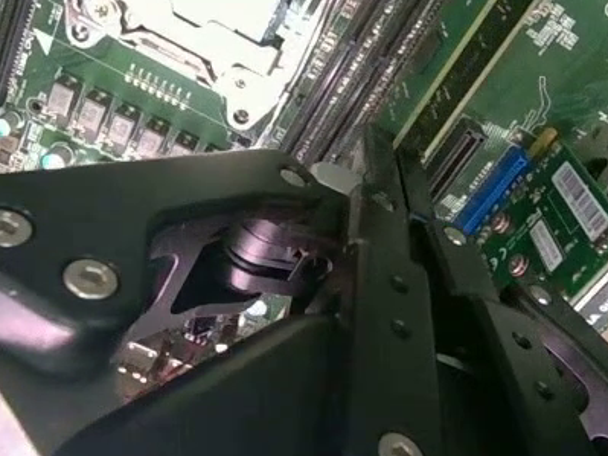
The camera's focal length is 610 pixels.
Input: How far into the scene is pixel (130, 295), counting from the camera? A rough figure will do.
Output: 0.08 metres
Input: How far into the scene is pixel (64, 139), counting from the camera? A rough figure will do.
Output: 0.21 metres
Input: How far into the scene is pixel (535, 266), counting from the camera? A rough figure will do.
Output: 0.16 metres
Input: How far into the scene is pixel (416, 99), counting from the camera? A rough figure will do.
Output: 0.17 metres
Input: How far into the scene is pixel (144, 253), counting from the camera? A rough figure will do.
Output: 0.08 metres
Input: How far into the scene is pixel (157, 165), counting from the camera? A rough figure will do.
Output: 0.10 metres
